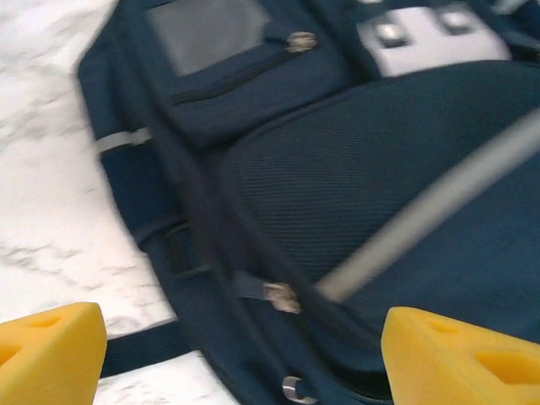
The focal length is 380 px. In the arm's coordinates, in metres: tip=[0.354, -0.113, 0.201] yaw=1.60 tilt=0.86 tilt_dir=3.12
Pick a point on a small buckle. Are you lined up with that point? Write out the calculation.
Small buckle: at (282, 294)
Spot straight below the gripper: (230, 338)
Offset right in the image ≈ 0.023 m
Offset up in the image ≈ 0.018 m
Image right, in the arm's axes = (cos(yaw), sin(yaw)) = (cos(1.60), sin(1.60)) = (-0.029, 1.000)
Image up, in the arm's axes = (-sin(yaw), cos(yaw)) = (-1.000, -0.029)
Move = offset right * image right + offset up * image up = 0.023 * (-0.029, 1.000) + 0.018 * (-1.000, -0.029) = (-0.019, 0.022) m
Goal = tip + move = (0.354, -0.113) + (-0.019, 0.022) = (0.335, -0.091) m
Distance to move = sqrt((-0.019)^2 + 0.022^2) = 0.029 m
Lined up (within 0.02 m)? 0.029 >= 0.02, so no
